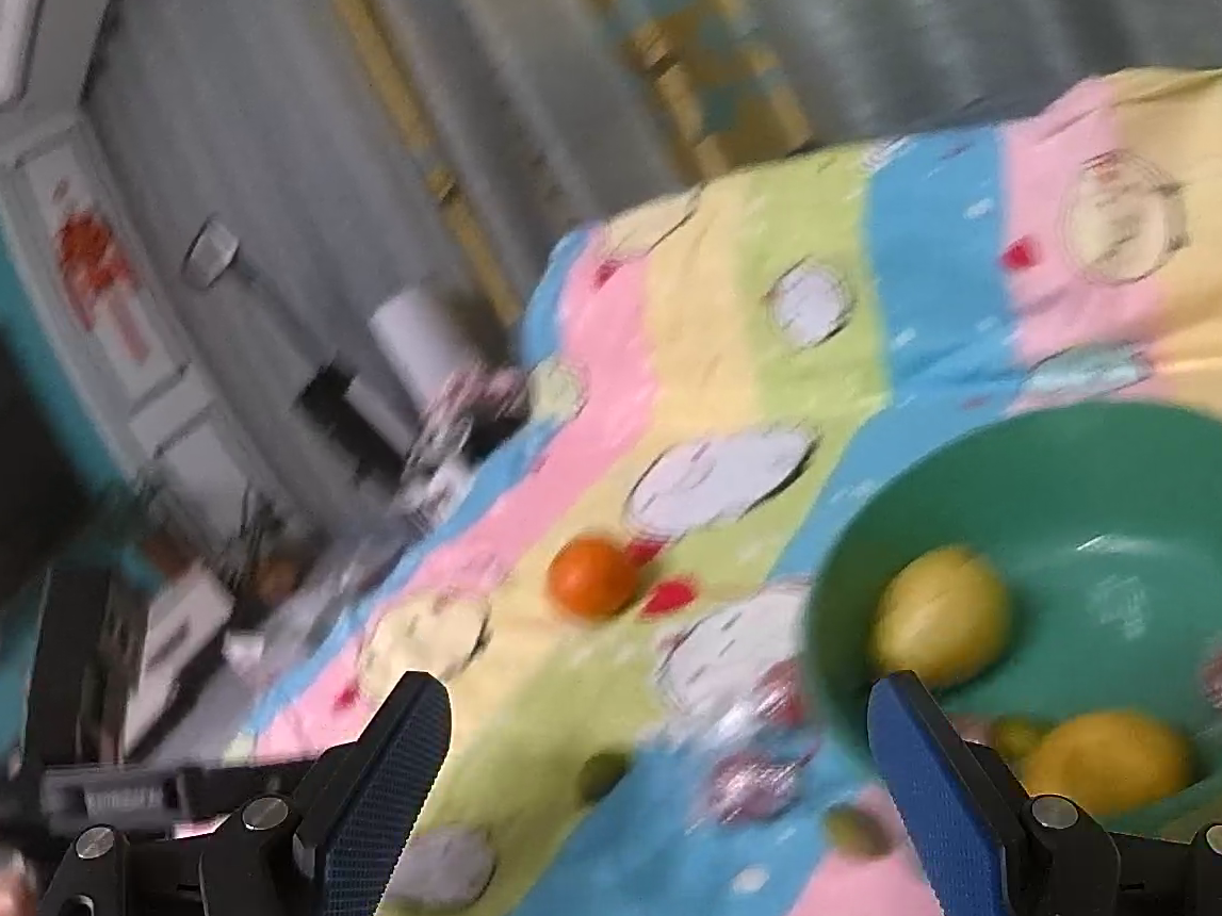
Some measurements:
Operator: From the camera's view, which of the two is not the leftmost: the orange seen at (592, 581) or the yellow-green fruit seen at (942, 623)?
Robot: the yellow-green fruit
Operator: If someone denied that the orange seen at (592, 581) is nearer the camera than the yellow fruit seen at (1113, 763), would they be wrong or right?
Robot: right
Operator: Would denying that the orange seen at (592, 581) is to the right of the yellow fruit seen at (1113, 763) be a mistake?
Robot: no
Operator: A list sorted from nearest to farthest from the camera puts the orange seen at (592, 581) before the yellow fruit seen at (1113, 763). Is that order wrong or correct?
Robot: wrong
